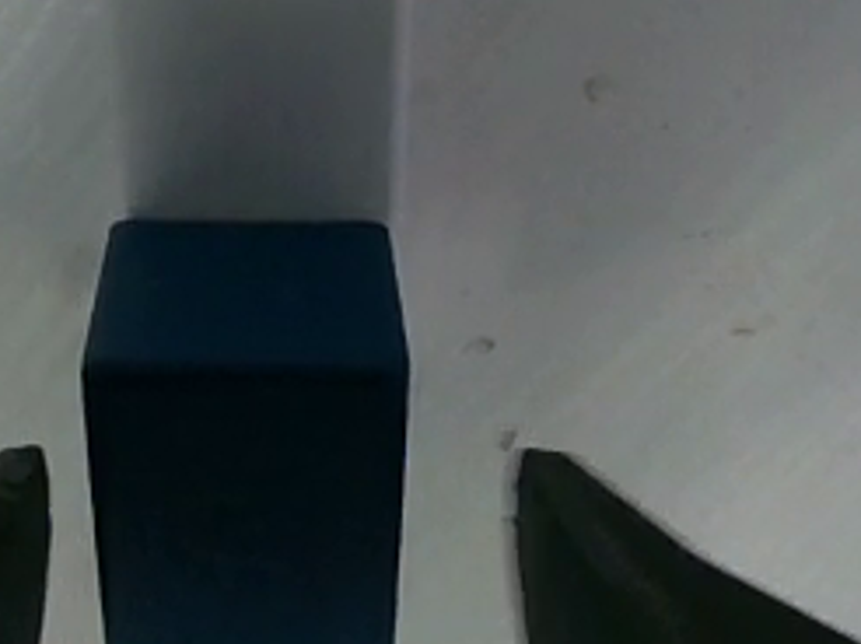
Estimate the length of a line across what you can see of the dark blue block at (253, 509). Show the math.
Actual span ~ 2.9 cm
Edge pixels: (96, 509), (400, 509)
Apparent span = 400 - 96 = 304 px
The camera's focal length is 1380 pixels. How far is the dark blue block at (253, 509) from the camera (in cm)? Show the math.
Depth = focal length * actual span / apparent span = 1380 * 2.9 / 304 = 13.2 cm
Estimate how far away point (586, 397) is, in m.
0.177
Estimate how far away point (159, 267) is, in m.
0.144
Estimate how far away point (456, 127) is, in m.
0.159
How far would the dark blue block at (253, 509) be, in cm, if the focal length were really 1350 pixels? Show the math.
Depth = focal length * actual span / apparent span = 1350 * 2.9 / 304 = 12.9 cm
